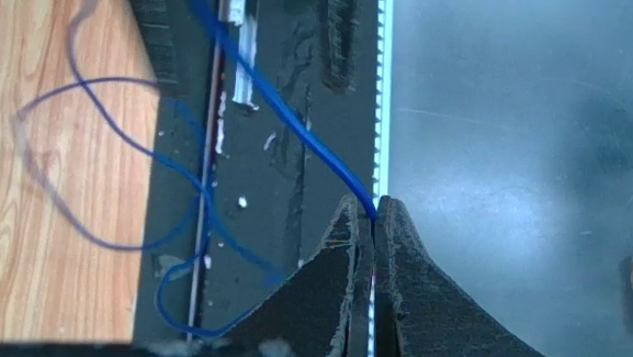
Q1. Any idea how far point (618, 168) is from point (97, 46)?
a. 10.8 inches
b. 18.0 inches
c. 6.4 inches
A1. b. 18.0 inches

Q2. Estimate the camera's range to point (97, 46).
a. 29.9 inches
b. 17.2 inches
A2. b. 17.2 inches

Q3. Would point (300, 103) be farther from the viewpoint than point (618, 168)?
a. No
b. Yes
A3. a. No

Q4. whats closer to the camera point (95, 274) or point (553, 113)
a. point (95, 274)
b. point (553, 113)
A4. a. point (95, 274)

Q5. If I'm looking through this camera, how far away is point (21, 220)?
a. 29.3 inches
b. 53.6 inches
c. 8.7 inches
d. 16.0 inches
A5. d. 16.0 inches

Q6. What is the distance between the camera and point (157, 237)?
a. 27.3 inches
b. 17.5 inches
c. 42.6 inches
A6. b. 17.5 inches

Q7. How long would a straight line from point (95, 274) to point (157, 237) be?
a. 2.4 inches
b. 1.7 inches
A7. b. 1.7 inches

